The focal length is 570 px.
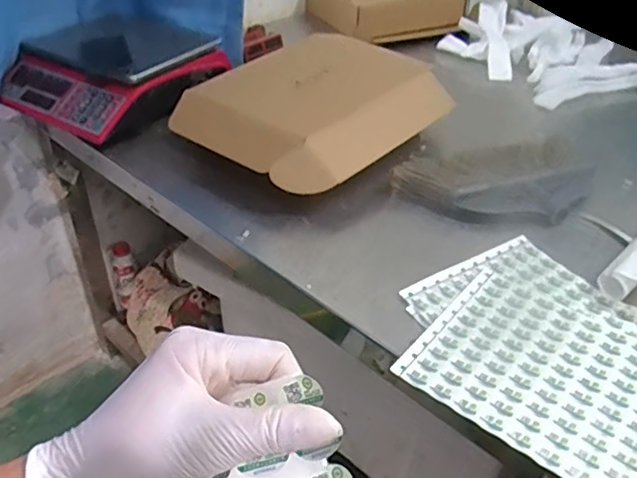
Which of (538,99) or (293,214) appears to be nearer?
(293,214)

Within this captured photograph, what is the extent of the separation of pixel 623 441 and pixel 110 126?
0.819m

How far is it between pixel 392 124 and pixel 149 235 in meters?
0.886

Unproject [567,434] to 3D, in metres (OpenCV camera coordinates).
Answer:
(0.228, 0.179, 0.528)

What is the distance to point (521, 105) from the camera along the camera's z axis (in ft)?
3.807

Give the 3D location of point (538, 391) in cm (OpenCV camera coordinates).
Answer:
(21.6, 15.1, 56.6)

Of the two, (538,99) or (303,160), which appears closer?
(303,160)

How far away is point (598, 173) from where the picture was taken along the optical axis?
2.996 feet

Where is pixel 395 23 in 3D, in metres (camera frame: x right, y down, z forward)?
(0.190, -0.535, 1.437)

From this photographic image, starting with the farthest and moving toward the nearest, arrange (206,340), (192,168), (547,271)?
(192,168) → (547,271) → (206,340)

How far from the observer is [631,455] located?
51.4 cm

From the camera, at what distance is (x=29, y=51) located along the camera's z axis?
3.375ft

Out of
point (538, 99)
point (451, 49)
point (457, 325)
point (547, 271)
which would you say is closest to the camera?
point (457, 325)

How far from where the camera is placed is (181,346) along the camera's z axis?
0.257 metres

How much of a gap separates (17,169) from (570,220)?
3.531ft

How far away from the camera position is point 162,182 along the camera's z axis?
0.929 m

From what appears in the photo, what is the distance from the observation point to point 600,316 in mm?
654

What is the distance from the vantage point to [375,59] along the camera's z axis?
3.245 ft

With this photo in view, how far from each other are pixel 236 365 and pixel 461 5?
1470mm

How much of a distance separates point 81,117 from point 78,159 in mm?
361

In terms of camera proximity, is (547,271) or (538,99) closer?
(547,271)

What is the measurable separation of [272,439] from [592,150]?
926 millimetres

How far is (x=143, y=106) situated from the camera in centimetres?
99.4
